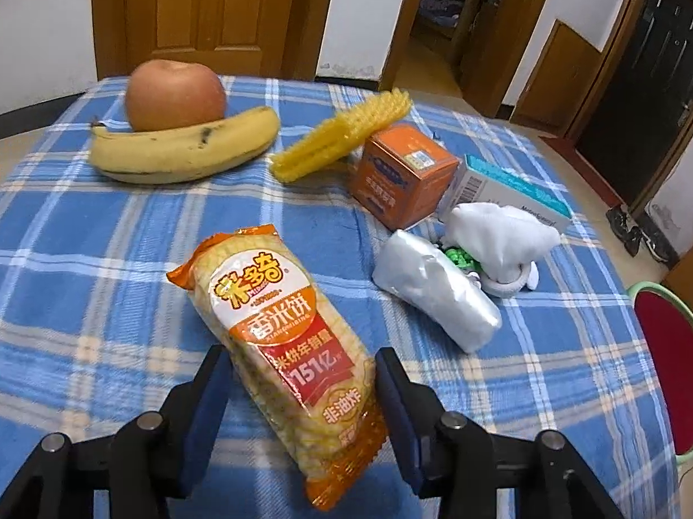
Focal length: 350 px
Work out how far the teal carton @ (478, 181) is from the camera's viewpoint. Reply in plain English.
Answer:
The teal carton @ (478, 181) sits 7.8 in from the camera.
Grasp planning: width of the orange rice-cracker packet @ (305, 369)? Reply in plain English.
Answer:
Width-wise, the orange rice-cracker packet @ (305, 369) comes in at 1.6 in.
the orange box @ (402, 176) vs the orange rice-cracker packet @ (305, 369), which is further away
Reply in plain English.
Answer:
Between the orange box @ (402, 176) and the orange rice-cracker packet @ (305, 369), the object deeper in the scene is the orange box.
So how far is the orange rice-cracker packet @ (305, 369) from the orange box @ (402, 176)? Reply in plain English.
Answer:
In the real scene, the orange rice-cracker packet @ (305, 369) and the orange box @ (402, 176) are separated by 4.9 in, point to point.
Tell me the distance from the camera to the banana @ (190, 153). Reply in plain English.
Answer:
The scene depth at the banana @ (190, 153) is 7.5 in.
